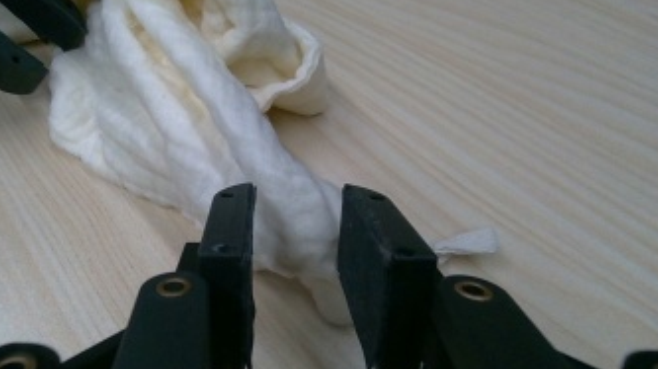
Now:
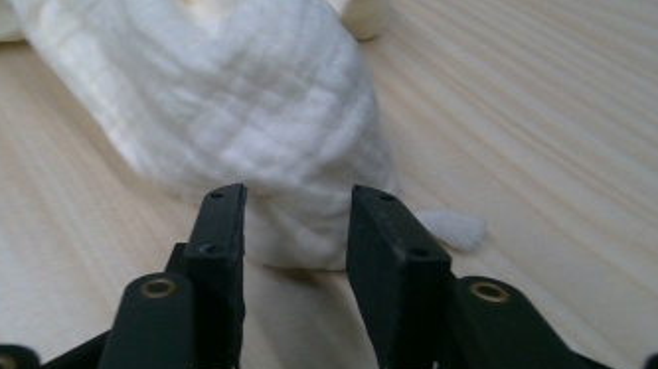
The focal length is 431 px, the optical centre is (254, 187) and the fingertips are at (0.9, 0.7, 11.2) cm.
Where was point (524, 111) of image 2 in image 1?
[455, 164]
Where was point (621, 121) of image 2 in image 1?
[539, 172]
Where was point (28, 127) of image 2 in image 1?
[18, 187]
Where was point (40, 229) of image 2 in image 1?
[25, 280]
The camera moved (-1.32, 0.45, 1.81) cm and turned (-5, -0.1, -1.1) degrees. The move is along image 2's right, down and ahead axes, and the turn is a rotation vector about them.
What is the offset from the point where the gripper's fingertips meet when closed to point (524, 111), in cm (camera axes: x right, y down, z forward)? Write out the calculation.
In image 1: (455, 164)
Lens distortion: small
With the camera's turn undone = (455, 164) rotated by (5, 0.1, 1.1) degrees = (458, 130)
Shift in x = 458 - 524 = -66 px
Pixels from centre = 458 - 254 = 204 px
Depth = (focal length * move right - pixels from centre * move ahead) / shift = (431 * (-1.32) - 204 * 1.81) / (-66) = (-568.92 - 369.24) / (-66) = -938.16 / (-66) = 14.2 cm
Right of the camera = (x - centre x) * depth / focal length = (524 - 254) * 14.2 / 431 = 8.9 cm
Down from the camera = (y - centre y) * depth / focal length = (111 - 187) * 14.2 / 431 = -2.5 cm
From the fingertips = (right, down, depth) - fingertips = (8.9, -2.5, 14.2) - (0.9, 0.7, 11.2) = (8.0, -3.2, 3.0) cm
Between the fingers? no
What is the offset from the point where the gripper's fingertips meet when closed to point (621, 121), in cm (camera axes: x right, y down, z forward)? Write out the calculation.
In image 1: (539, 172)
Lens distortion: small
With the camera's turn undone = (539, 172) rotated by (5, 0.1, 1.1) degrees = (542, 140)
Shift in x = 542 - 621 = -79 px
Pixels from centre = 542 - 254 = 288 px
Depth = (focal length * move right - pixels from centre * move ahead) / shift = (431 * (-1.32) - 288 * 1.81) / (-79) = (-568.92 - 521.28) / (-79) = -1090.2 / (-79) = 13.8 cm
Right of the camera = (x - centre x) * depth / focal length = (621 - 254) * 13.8 / 431 = 11.8 cm
Down from the camera = (y - centre y) * depth / focal length = (121 - 187) * 13.8 / 431 = -2.1 cm
From the fingertips = (right, down, depth) - fingertips = (11.8, -2.1, 13.8) - (0.9, 0.7, 11.2) = (10.9, -2.8, 2.6) cm
Between the fingers? no
